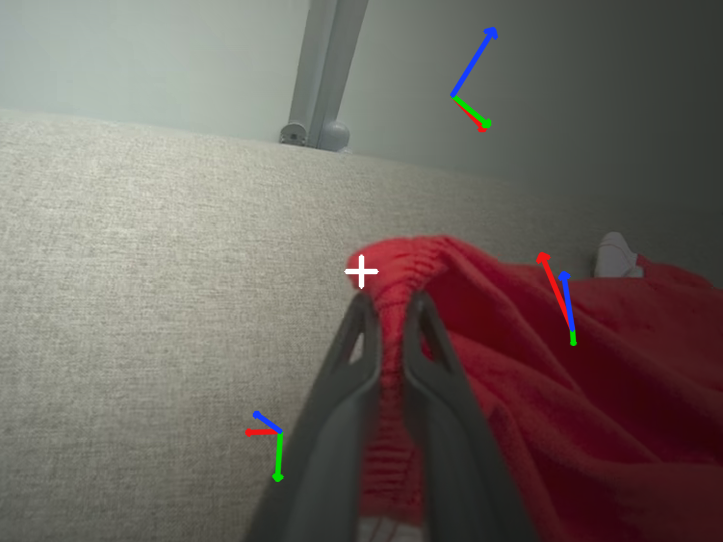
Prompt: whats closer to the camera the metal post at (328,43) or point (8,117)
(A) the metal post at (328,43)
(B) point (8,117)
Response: B

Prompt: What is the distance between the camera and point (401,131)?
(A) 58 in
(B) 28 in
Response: B

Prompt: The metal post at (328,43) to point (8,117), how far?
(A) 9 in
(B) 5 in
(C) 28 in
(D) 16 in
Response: D

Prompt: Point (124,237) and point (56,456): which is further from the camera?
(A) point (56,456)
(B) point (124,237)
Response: B

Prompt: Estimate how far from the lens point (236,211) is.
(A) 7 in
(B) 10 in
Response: B

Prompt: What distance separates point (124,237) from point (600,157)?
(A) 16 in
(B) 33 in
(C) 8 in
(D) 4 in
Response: B

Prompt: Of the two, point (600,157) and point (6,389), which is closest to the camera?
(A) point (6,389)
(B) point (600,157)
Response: A

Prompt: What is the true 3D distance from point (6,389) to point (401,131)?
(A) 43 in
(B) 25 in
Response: B

